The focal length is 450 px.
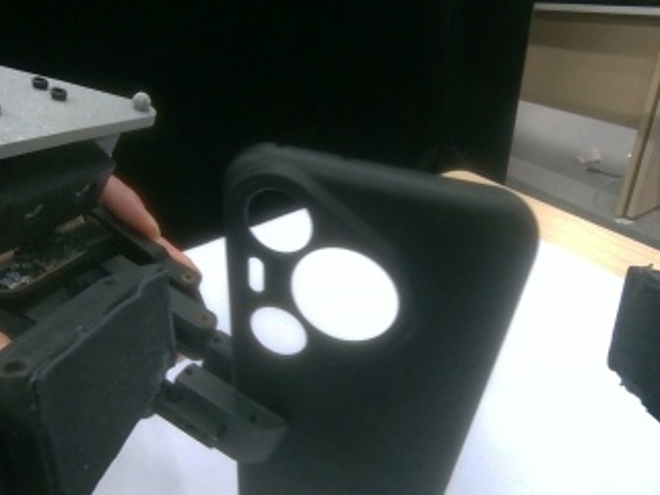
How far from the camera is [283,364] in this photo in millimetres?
137

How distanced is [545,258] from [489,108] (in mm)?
1084

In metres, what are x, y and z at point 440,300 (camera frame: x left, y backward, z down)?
(-0.027, -0.107, 0.013)

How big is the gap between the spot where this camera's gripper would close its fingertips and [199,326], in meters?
0.093

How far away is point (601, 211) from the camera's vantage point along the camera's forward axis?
1663 mm

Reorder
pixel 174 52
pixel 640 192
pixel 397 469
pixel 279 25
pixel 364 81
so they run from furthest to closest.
1. pixel 640 192
2. pixel 364 81
3. pixel 279 25
4. pixel 174 52
5. pixel 397 469

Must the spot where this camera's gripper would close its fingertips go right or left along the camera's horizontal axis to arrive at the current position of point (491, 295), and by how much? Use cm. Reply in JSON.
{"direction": "right", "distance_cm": 2.4}

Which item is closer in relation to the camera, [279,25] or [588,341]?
[588,341]

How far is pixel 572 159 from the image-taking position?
2058 mm

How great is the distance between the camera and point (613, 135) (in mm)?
1982

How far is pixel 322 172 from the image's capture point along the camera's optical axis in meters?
0.102

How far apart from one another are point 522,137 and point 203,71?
1.877 meters

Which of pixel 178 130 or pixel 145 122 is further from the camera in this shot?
pixel 178 130

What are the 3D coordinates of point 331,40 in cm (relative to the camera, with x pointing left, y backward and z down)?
(-0.4, -122.3, -56.6)

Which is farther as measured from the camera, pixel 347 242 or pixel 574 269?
pixel 574 269

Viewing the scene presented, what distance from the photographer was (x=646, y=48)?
4.384ft

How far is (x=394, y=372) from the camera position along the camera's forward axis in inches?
4.82

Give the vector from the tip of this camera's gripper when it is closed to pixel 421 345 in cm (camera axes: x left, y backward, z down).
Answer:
(-1.0, -0.3, 1.9)

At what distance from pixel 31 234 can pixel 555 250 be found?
0.416 m

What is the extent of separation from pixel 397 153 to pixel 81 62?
3.201 feet

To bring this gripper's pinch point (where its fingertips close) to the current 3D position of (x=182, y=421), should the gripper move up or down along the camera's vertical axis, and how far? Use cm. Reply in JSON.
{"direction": "down", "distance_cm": 5.2}

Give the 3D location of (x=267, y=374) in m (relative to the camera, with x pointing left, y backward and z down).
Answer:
(0.020, -0.142, 0.040)

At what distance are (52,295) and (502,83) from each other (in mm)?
1377

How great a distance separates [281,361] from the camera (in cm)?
13.7

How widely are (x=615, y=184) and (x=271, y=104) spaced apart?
4.907 feet

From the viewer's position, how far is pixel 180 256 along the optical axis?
0.631 ft

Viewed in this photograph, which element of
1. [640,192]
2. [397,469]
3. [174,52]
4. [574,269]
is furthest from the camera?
[640,192]
